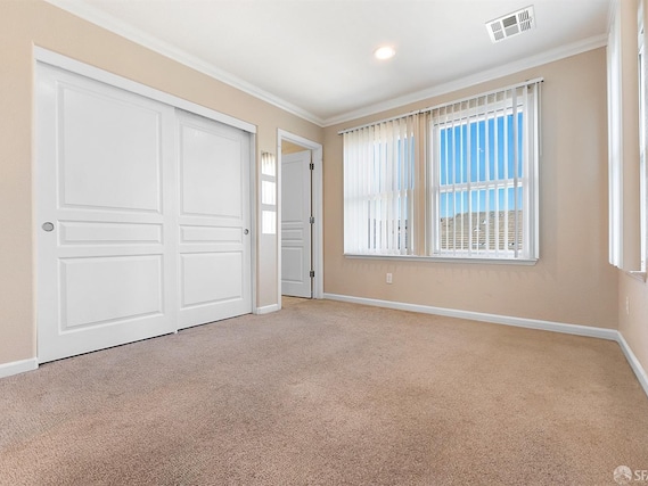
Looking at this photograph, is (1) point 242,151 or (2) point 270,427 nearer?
(2) point 270,427

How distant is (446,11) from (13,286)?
3.51 meters

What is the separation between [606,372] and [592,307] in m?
1.01

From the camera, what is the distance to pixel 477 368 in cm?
214

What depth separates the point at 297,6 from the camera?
2.40 metres

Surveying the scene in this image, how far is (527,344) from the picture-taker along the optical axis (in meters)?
2.63

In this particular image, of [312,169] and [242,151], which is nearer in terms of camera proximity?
[242,151]

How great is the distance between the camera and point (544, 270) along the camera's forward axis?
3.08 m

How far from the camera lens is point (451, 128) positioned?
3.56m

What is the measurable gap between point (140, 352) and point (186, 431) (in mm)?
1335

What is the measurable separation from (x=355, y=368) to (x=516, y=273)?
2063 mm

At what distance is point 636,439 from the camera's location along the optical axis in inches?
52.3

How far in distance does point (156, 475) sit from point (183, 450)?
0.15 meters

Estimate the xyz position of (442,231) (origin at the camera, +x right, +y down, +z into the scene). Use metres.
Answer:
(1.30, -0.13, 3.64)

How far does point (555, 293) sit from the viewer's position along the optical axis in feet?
9.92

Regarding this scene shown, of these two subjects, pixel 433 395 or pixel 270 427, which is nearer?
pixel 270 427

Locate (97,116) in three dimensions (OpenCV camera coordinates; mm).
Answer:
(-1727, -962, 2524)

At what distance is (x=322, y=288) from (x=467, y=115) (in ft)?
9.34

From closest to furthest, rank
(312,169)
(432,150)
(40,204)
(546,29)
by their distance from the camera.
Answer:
(40,204), (546,29), (432,150), (312,169)

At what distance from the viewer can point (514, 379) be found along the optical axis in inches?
76.9

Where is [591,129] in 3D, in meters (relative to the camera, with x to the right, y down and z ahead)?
(2.32, -0.99, 2.86)

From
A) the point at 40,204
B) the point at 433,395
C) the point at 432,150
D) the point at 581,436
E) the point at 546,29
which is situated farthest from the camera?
the point at 432,150

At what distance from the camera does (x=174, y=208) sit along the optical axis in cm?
305
